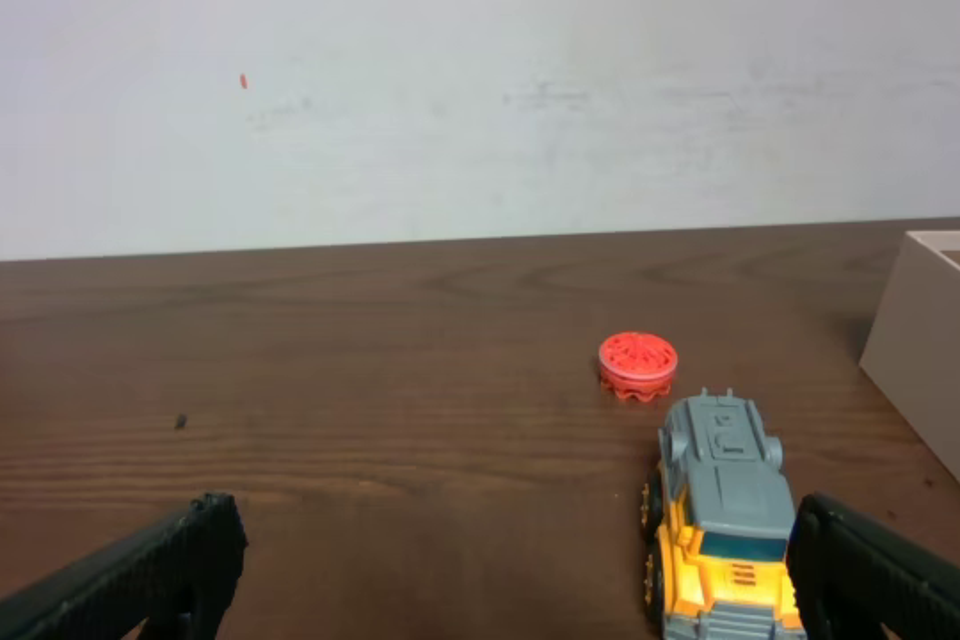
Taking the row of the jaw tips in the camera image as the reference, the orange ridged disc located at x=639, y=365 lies above it.
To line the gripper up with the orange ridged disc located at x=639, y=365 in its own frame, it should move 8.7 cm to the right and 12.2 cm down.
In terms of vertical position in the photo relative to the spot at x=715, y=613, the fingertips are further up.
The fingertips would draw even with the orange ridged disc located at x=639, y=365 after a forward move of 25.9 cm.
